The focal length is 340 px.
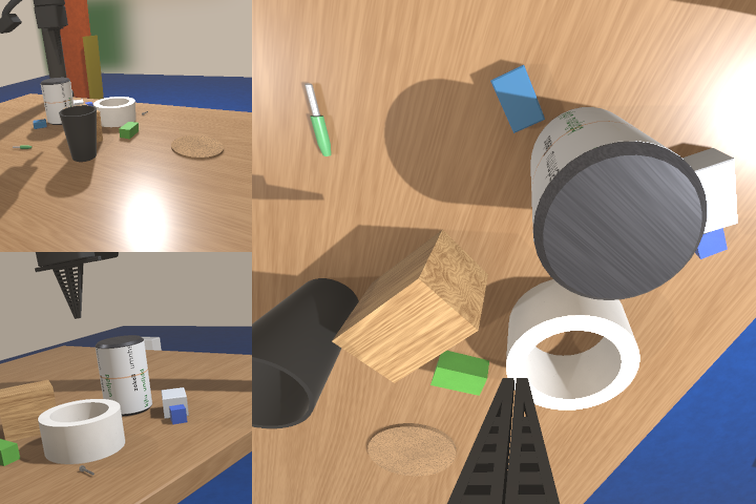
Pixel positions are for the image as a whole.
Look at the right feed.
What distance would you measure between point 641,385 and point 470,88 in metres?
0.31

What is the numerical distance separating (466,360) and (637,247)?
22.9cm

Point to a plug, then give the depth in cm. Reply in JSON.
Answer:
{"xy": [318, 123], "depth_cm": 22.7}

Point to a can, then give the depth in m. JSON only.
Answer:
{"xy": [611, 206], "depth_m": 0.131}

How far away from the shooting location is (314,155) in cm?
24.4

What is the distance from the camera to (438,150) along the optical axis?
0.24m

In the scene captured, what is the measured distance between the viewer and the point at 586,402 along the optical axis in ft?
0.93

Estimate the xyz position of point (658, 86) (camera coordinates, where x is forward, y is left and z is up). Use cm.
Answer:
(20.5, -9.8, 10.4)

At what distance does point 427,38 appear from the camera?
204mm

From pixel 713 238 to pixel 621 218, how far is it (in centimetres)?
14.4

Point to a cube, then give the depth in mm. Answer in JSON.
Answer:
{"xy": [711, 244], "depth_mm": 233}

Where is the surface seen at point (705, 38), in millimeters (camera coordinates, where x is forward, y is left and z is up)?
(190, -120, 127)

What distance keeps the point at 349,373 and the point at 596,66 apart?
13.28 inches

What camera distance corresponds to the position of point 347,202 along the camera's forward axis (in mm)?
259

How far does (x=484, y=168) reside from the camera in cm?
23.9

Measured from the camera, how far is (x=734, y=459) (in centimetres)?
167.0

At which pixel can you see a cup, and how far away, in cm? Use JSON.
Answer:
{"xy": [281, 347], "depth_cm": 22.3}

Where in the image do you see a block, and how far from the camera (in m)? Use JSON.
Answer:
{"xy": [416, 309], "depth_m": 0.220}

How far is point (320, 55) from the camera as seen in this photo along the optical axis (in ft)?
0.70
